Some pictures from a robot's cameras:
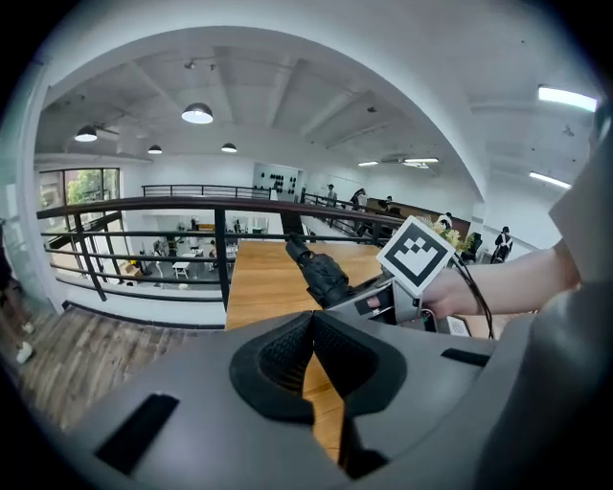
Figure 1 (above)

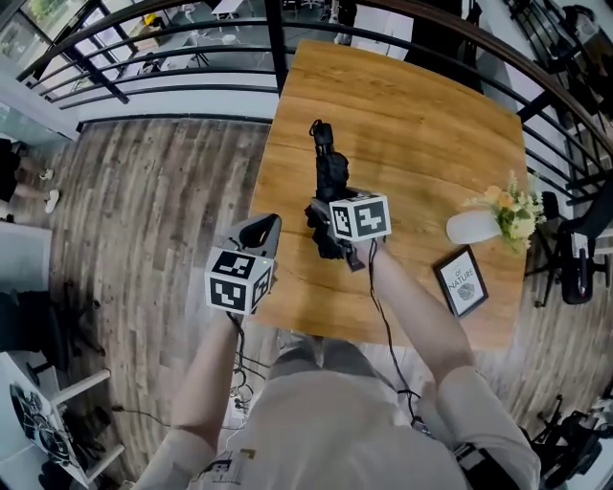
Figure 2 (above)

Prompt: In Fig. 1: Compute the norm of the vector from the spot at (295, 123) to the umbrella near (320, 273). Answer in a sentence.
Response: I get 6.26 metres.

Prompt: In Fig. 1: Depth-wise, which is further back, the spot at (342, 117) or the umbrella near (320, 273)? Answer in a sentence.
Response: The spot at (342, 117) sits farther back.

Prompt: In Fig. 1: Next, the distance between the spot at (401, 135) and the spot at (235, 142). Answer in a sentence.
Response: My estimate is 6.24 metres.

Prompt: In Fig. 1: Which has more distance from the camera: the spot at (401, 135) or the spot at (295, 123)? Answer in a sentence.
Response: That would be the spot at (295, 123).

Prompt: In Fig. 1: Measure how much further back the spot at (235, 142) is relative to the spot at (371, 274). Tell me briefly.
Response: Estimated 4.27 metres.

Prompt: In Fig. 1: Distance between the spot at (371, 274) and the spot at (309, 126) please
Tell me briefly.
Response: Just about 5.99 metres.

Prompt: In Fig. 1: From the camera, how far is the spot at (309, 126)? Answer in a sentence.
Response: Its depth is about 4.55 metres.

